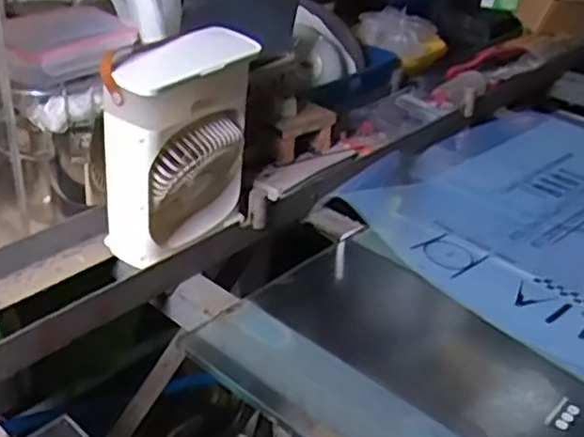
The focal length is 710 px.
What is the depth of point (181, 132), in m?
0.849
